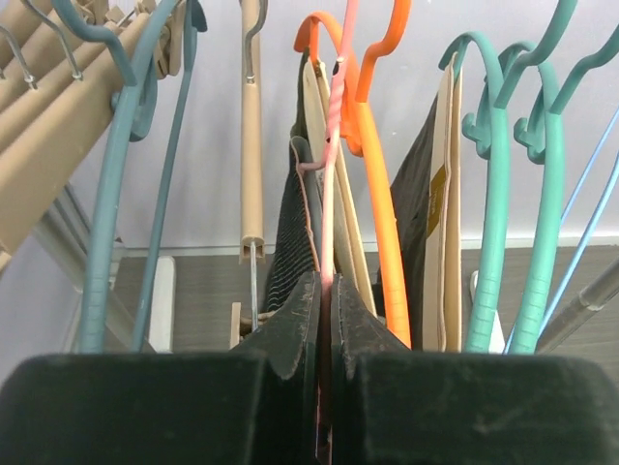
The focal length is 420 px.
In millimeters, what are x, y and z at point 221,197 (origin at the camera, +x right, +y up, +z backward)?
(-141, 56, -679)

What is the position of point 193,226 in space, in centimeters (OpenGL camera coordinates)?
(-19.5, 1.0, -71.9)

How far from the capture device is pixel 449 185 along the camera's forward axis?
0.185 metres

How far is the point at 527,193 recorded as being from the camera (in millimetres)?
710

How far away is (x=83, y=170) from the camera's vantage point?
62.9 cm

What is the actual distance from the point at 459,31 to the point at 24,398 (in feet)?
1.907

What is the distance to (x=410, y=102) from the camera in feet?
1.894

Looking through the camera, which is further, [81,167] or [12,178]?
[81,167]

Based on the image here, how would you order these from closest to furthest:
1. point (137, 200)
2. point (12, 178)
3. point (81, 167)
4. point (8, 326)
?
point (12, 178)
point (8, 326)
point (81, 167)
point (137, 200)

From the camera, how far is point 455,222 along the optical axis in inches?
7.15

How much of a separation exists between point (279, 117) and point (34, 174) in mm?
418

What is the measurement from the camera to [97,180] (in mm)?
641

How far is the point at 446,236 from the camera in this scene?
18.3cm

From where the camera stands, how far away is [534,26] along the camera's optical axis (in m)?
0.513

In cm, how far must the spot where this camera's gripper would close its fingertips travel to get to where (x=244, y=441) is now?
11.8

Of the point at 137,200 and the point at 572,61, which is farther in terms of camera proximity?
the point at 137,200

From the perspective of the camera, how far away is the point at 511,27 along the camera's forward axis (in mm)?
512

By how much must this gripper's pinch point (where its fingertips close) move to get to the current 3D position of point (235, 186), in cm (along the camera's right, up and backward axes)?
(-12.0, 9.1, -51.7)

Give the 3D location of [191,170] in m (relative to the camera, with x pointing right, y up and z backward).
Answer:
(-0.176, 0.093, -0.633)

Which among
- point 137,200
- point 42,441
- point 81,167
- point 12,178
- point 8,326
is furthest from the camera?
point 137,200

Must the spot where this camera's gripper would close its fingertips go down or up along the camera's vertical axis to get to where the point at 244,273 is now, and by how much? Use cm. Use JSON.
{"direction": "down", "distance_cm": 5.1}

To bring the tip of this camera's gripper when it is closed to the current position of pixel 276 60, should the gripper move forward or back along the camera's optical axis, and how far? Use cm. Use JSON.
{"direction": "forward", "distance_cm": 36.1}

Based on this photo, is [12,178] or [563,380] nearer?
[563,380]

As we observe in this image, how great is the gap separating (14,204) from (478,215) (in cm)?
71.7

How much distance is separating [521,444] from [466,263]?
771 millimetres

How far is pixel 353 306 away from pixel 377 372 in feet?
0.244

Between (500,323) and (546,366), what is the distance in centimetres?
71.6
